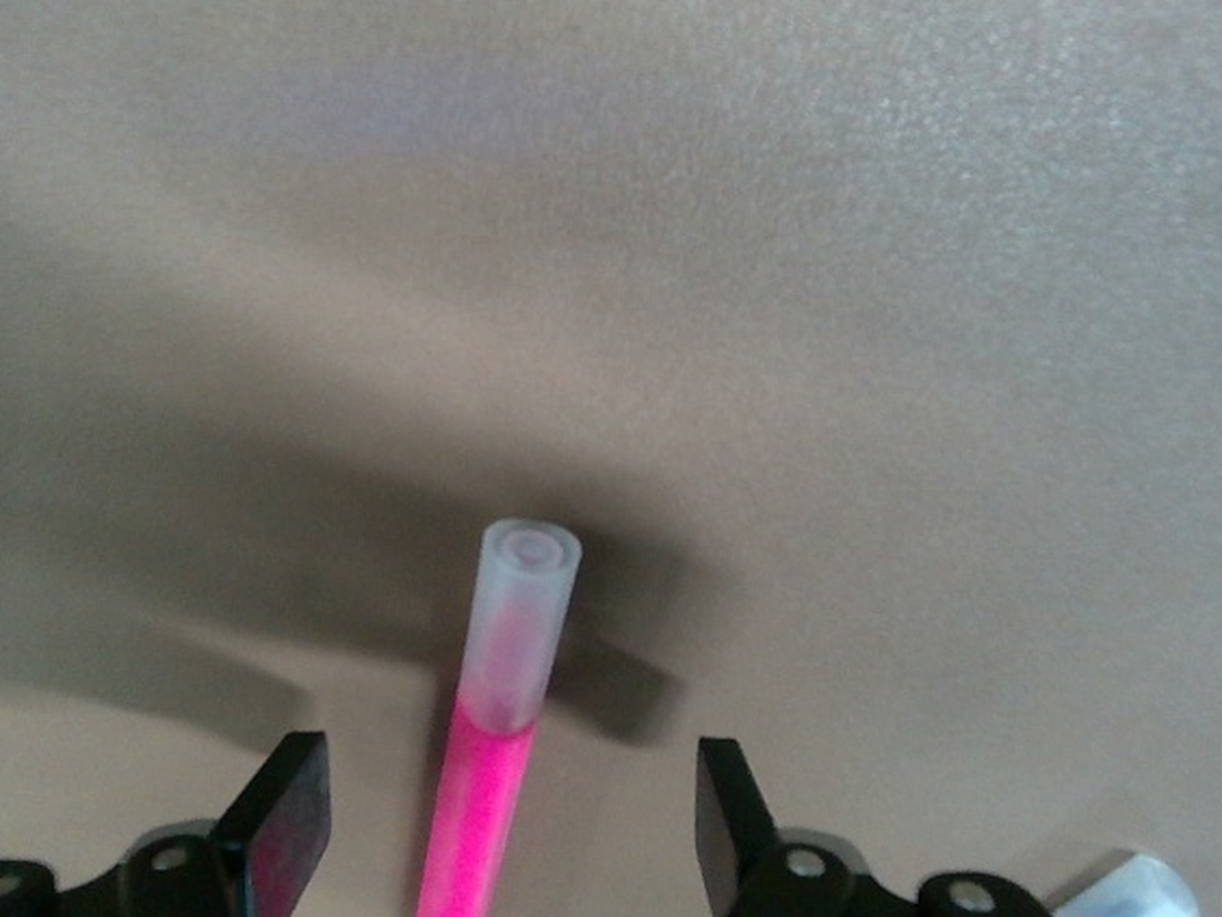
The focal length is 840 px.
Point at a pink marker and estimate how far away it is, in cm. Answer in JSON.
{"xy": [482, 818], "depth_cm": 15.3}
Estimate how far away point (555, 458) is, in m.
0.130
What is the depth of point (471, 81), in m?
0.101
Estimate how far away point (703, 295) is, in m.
0.116
